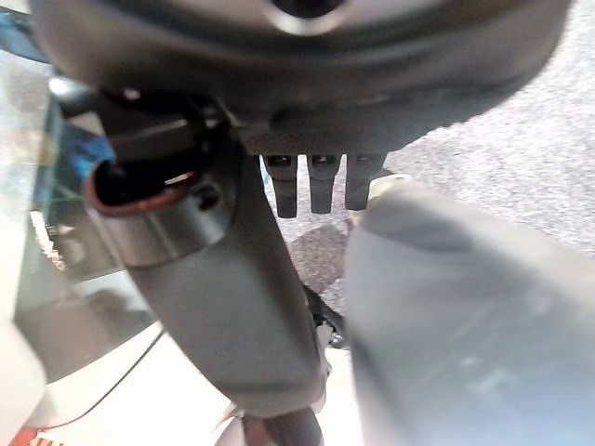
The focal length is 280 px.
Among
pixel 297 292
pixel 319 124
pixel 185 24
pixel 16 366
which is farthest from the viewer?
pixel 16 366

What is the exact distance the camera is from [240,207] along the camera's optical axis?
0.07 metres

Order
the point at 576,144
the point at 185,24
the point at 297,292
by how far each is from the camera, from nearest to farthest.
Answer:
the point at 185,24 < the point at 297,292 < the point at 576,144

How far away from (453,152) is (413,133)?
570mm

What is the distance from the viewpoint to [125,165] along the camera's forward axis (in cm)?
6.0

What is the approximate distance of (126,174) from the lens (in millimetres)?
62

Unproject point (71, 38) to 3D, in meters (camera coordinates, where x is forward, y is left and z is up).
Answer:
(0.043, 0.035, 0.029)

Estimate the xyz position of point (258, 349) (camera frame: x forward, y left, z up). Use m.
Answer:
(0.085, 0.012, -0.037)

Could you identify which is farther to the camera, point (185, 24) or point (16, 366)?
point (16, 366)

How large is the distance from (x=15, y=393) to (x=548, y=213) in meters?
0.86

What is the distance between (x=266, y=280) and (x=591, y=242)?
2.286ft

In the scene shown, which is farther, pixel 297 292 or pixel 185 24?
pixel 297 292

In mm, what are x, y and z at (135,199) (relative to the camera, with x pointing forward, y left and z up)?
(62, 36, 7)

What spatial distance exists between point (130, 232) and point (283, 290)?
0.140 ft

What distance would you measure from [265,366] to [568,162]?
0.68 metres

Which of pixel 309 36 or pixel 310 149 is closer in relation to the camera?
pixel 309 36

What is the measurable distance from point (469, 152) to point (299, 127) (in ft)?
1.98

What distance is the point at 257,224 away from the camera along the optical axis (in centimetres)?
7.5

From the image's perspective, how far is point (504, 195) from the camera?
0.54 m

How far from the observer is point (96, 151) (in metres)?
0.32

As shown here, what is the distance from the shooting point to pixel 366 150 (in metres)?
0.08

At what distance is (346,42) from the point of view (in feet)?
0.14

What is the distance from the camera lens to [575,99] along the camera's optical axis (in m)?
0.50
